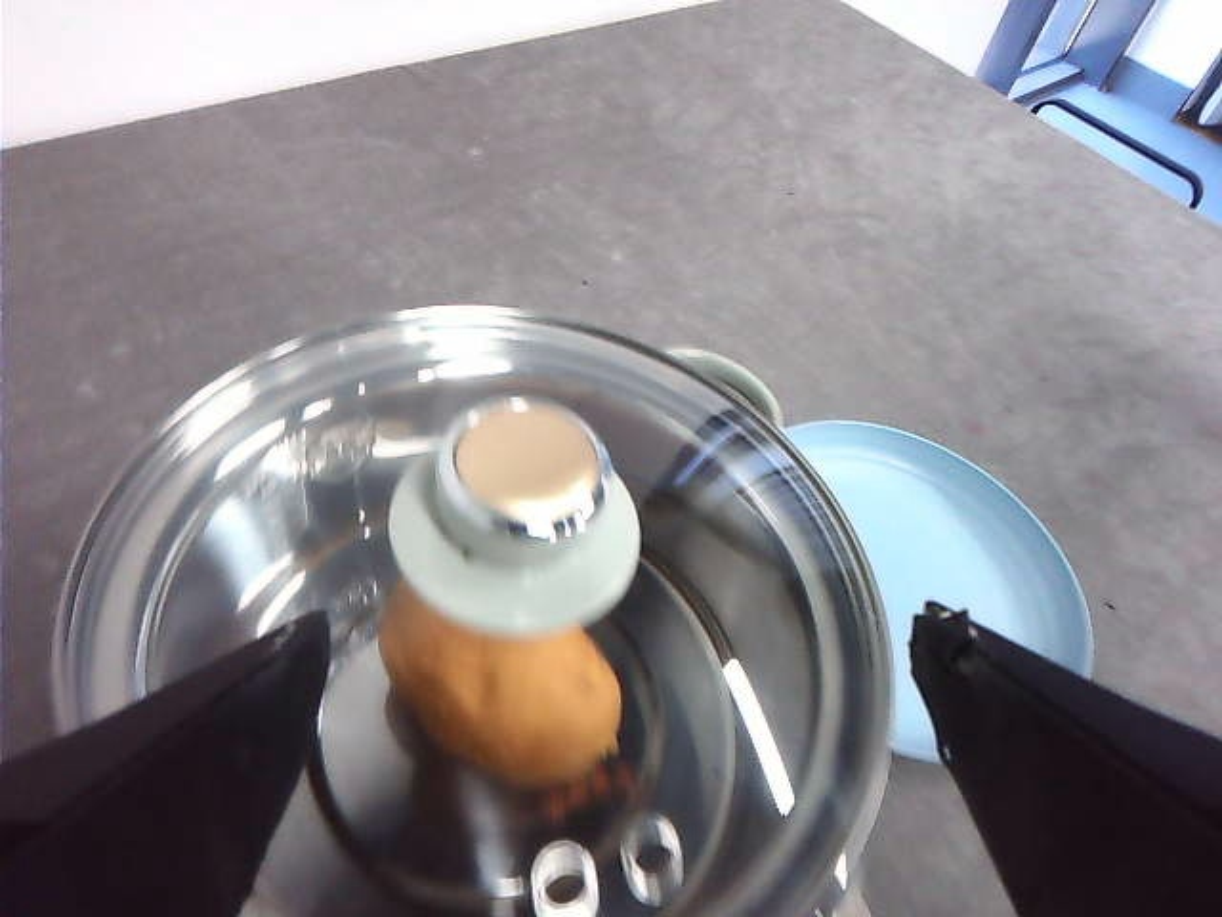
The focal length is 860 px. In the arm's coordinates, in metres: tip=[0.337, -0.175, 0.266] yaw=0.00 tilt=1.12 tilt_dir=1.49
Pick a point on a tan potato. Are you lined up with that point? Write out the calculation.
Tan potato: pixel (524, 707)
Going straight down, the gripper lands at: (561, 866)
Offset right in the picture ~ -0.010 m
Offset up in the picture ~ 0.065 m
Picture right, in the arm's axes = (cos(yaw), sin(yaw)) = (cos(0.00), sin(0.00)) = (1.000, 0.000)
Picture up, in the arm's axes = (-sin(yaw), cos(yaw)) = (0.000, 1.000)
Move = offset right * picture right + offset up * picture up = -0.010 * (1.000, 0.000) + 0.065 * (0.000, 1.000) = (-0.010, 0.065) m
Target = tip + move = (0.337, -0.175) + (-0.010, 0.065) = (0.327, -0.110) m
Distance to move = sqrt((-0.010)**2 + 0.065**2) = 0.066 m
Lined up (within 0.02 m)? 0.066 >= 0.02, so no
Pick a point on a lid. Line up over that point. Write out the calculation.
Lid: pixel (732, 803)
Going straight down, the gripper lands at: (561, 866)
Offset right in the picture ~ 0.064 m
Offset up in the picture ~ 0.048 m
Picture right, in the arm's axes = (cos(yaw), sin(yaw)) = (cos(0.00), sin(0.00)) = (1.000, 0.000)
Picture up, in the arm's axes = (-sin(yaw), cos(yaw)) = (0.000, 1.000)
Move = offset right * picture right + offset up * picture up = 0.064 * (1.000, 0.000) + 0.048 * (0.000, 1.000) = (0.064, 0.048) m
Target = tip + move = (0.337, -0.175) + (0.064, 0.048) = (0.401, -0.127) m
Distance to move = sqrt(0.064**2 + 0.048**2) = 0.080 m
Lined up to begin with (within 0.02 m)? 0.080 >= 0.02, so no
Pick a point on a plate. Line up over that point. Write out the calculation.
Plate: pixel (948, 535)
Going straight down, the gripper lands at: (561, 866)
Offset right in the picture ~ 0.223 m
Offset up in the picture ~ 0.234 m
Picture right, in the arm's axes = (cos(yaw), sin(yaw)) = (cos(0.00), sin(0.00)) = (1.000, 0.000)
Picture up, in the arm's axes = (-sin(yaw), cos(yaw)) = (0.000, 1.000)
Move = offset right * picture right + offset up * picture up = 0.223 * (1.000, 0.000) + 0.234 * (0.000, 1.000) = (0.223, 0.234) m
Target = tip + move = (0.337, -0.175) + (0.223, 0.234) = (0.560, 0.059) m
Distance to move = sqrt(0.223**2 + 0.234**2) = 0.323 m
Lined up to begin with (within 0.02 m)? 0.323 >= 0.02, so no
